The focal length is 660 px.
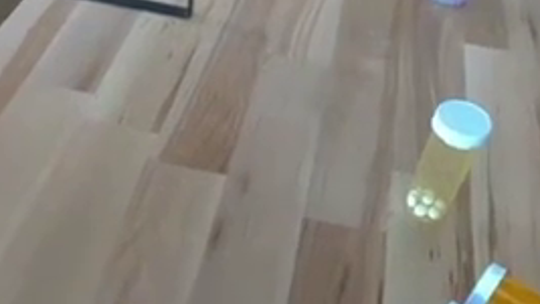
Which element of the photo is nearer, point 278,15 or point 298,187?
point 298,187

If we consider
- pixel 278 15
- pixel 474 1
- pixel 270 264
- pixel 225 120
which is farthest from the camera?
pixel 474 1

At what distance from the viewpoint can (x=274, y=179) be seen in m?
0.359

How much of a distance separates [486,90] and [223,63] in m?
0.172

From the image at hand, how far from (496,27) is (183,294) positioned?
0.328 m

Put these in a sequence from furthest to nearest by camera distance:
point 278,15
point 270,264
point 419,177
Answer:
point 278,15 > point 419,177 > point 270,264

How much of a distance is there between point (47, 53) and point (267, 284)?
217 mm

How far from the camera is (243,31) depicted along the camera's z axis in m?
0.459

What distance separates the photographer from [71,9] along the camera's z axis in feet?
1.500

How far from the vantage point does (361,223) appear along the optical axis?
0.343 m

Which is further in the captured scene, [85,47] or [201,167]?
[85,47]

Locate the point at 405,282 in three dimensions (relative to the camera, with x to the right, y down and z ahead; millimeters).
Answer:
(66, 64, 318)

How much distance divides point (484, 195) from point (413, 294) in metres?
0.087

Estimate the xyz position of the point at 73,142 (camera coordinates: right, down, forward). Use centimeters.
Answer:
(-10.9, -0.5, 36.2)

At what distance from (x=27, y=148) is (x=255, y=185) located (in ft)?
0.414

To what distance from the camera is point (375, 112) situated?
412 mm

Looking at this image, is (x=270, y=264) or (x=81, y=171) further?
(x=81, y=171)

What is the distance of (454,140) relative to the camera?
310mm

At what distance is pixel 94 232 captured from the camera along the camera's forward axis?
0.318 metres

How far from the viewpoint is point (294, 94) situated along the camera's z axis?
415mm

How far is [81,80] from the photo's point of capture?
403mm

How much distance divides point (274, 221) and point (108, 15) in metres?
0.209

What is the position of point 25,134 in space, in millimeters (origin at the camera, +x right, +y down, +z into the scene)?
(-137, -9, 361)
